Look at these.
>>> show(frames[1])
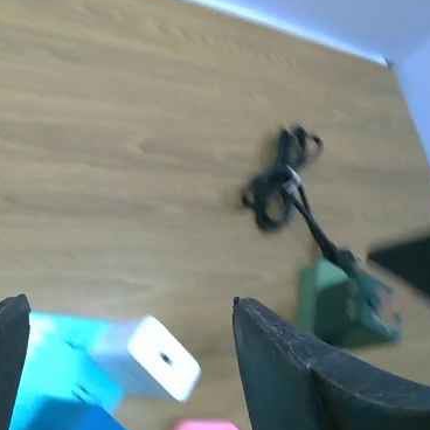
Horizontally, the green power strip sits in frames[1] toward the right.
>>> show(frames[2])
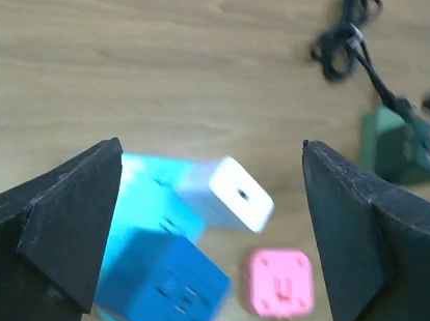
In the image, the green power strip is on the right.
